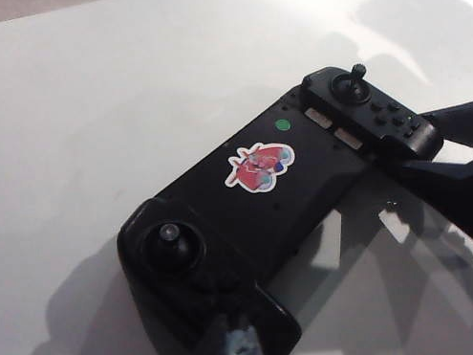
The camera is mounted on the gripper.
| fingertip-to-green light at (283,127) distance | 208 mm. |
| fingertip distance (the pink sticker at (260,167)) | 179 mm. |
